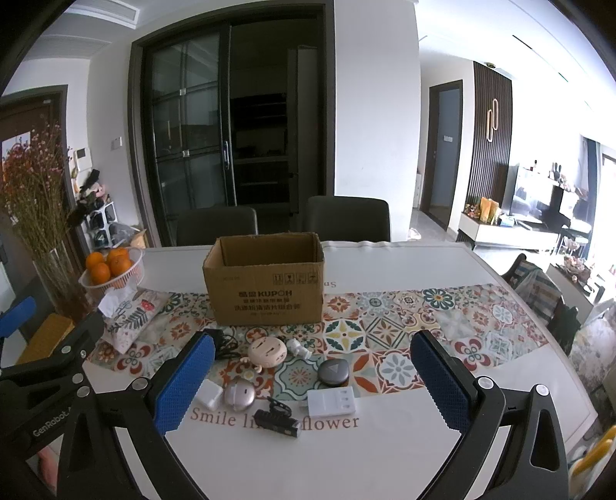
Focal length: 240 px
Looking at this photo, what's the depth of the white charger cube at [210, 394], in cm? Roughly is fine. 32cm
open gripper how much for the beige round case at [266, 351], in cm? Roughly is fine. 7cm
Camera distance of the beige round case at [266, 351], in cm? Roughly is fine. 40cm
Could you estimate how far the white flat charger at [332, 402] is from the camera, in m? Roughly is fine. 0.33m
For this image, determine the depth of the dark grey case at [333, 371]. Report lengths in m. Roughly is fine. 0.37m
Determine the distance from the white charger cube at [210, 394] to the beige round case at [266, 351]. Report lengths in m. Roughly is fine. 0.13m
